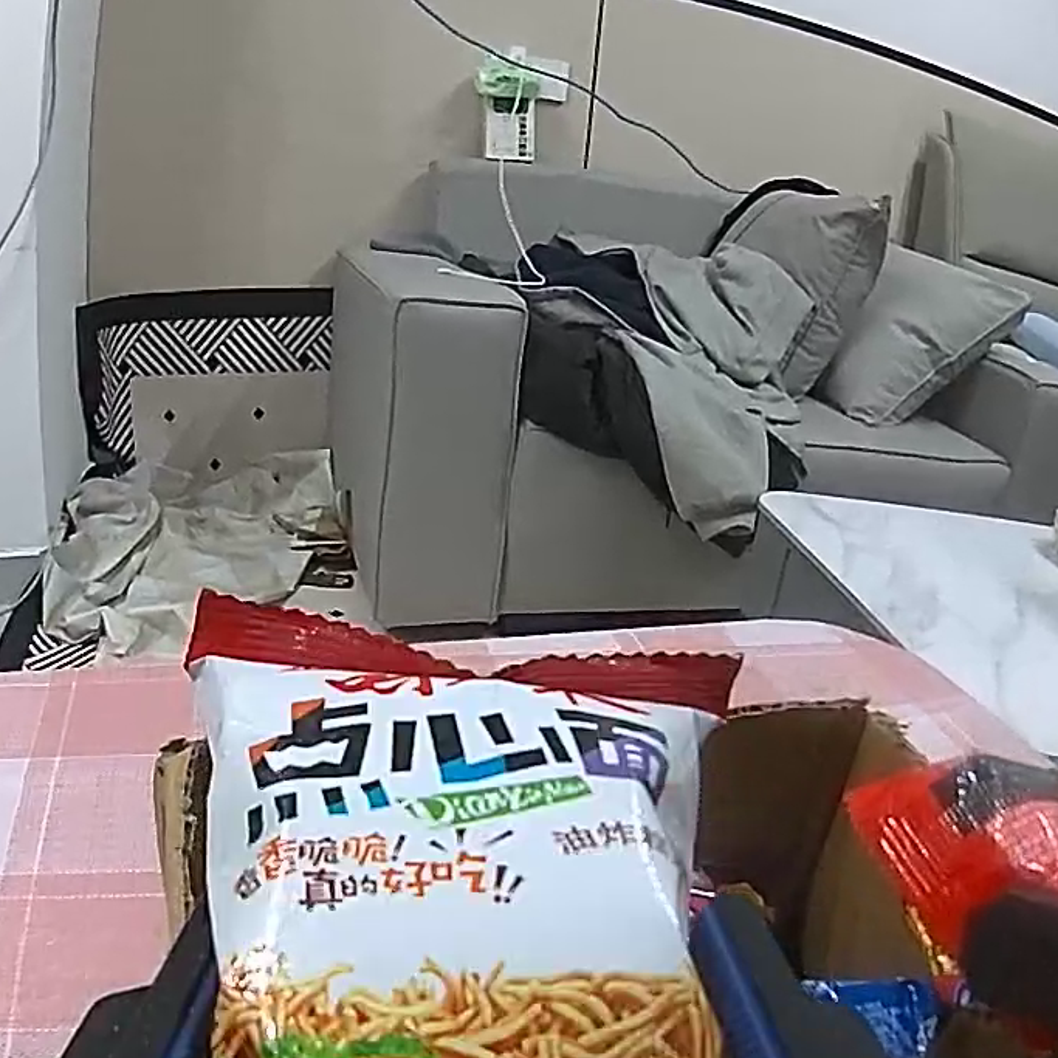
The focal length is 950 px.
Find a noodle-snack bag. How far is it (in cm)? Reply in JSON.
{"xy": [465, 1035], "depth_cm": 8.5}
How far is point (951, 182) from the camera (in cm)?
245.7
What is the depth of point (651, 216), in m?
2.303
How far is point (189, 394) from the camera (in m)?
2.383
